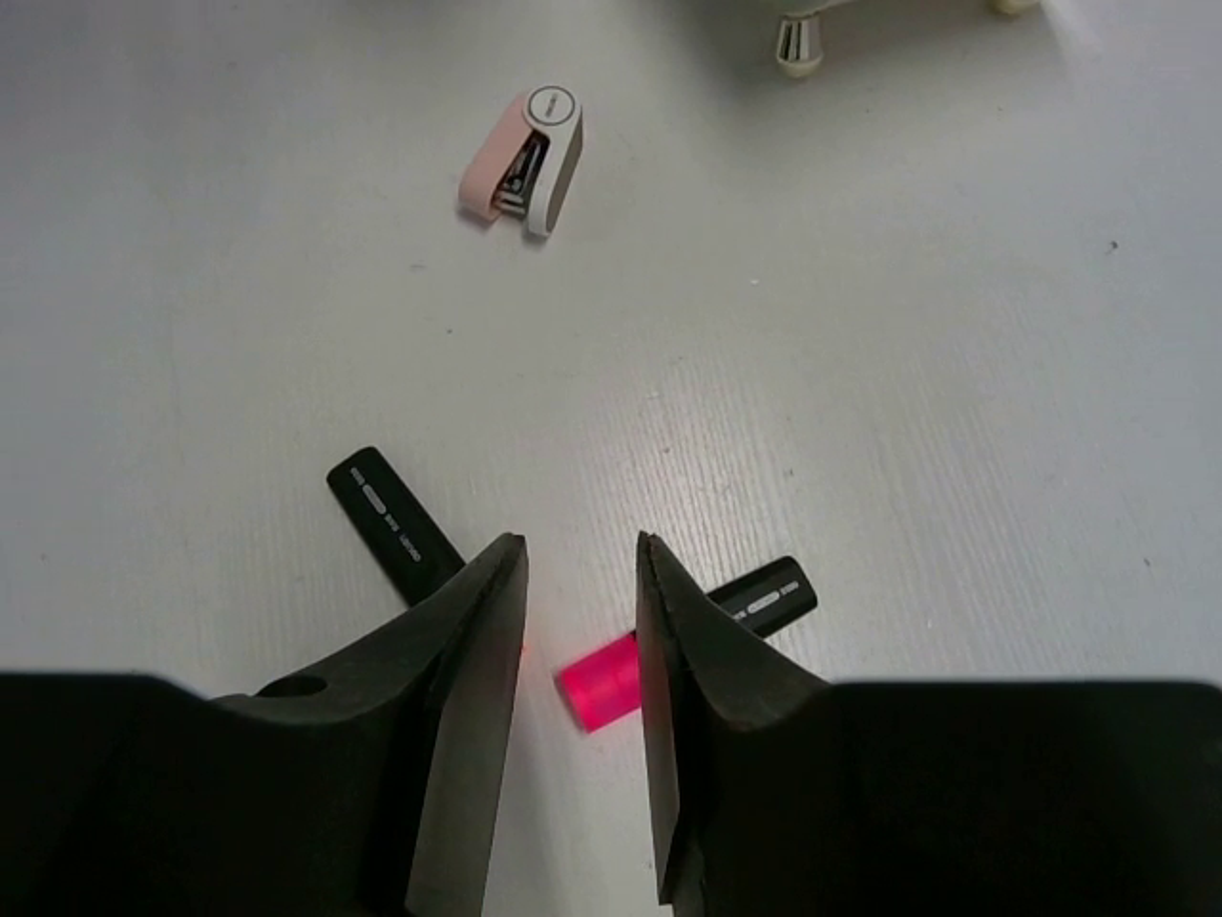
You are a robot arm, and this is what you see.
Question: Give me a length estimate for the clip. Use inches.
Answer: 2.3

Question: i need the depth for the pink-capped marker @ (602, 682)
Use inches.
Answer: 11.1

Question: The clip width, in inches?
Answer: 1.6

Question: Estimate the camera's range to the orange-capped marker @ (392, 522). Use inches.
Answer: 11.6

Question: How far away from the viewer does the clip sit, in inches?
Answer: 12.9

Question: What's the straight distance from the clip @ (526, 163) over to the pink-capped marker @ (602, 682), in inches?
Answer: 8.8

